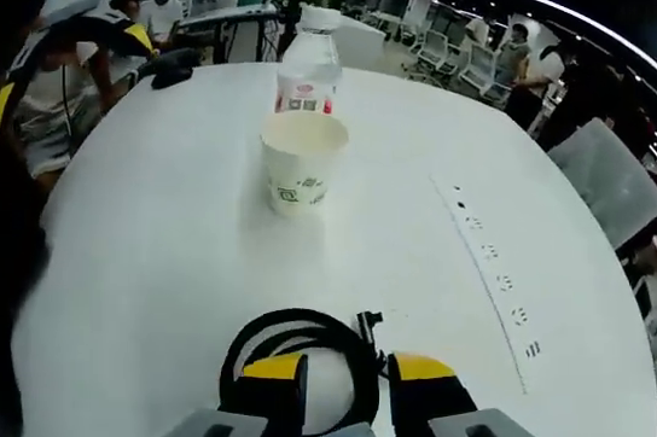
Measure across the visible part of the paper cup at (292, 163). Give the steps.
Actual size ~ 5.3 cm
Endpoints: (267, 167), (337, 157)
Size in the image = sqrt((337 - 267)**2 + (167 - 157)**2) = 71 px
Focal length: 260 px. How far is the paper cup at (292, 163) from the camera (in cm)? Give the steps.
Distance = focal length * actual size / size in the image = 260 * 5.3 / 71 = 19.4 cm
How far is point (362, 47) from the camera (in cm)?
164.4
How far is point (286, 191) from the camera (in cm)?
20.0
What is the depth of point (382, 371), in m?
0.168
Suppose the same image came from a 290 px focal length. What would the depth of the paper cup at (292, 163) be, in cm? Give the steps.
Distance = focal length * actual size / size in the image = 290 * 5.3 / 71 = 21.6 cm
